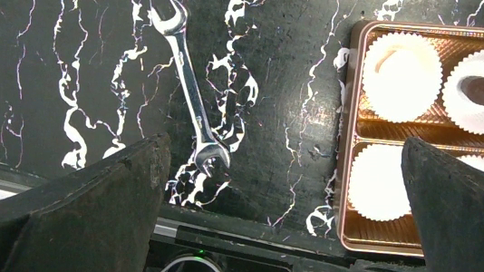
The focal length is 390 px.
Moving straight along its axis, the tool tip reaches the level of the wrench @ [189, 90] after 163 millimetres.
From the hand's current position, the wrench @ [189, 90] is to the left.
